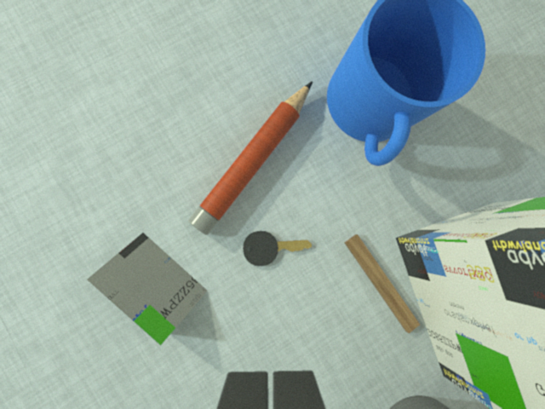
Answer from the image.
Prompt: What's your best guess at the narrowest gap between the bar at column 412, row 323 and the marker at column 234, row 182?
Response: 8.8 cm

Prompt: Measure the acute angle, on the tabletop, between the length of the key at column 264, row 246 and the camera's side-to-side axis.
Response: 6°

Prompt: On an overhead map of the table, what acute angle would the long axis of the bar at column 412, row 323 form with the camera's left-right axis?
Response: 55°

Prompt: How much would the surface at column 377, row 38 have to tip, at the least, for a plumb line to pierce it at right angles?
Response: 89°

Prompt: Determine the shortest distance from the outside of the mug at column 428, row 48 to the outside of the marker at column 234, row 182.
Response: 1.4 cm

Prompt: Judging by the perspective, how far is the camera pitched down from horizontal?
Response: 83°

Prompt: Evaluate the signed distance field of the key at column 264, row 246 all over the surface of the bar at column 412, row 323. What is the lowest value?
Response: 2.7 cm

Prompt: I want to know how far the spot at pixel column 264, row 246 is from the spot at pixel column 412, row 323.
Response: 13.0 cm

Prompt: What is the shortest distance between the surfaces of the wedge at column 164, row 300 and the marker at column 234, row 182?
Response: 2.9 cm

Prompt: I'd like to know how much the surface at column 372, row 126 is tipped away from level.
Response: 89°

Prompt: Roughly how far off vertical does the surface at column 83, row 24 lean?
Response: 90°

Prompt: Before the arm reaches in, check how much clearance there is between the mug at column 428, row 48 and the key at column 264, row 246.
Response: 7.4 cm

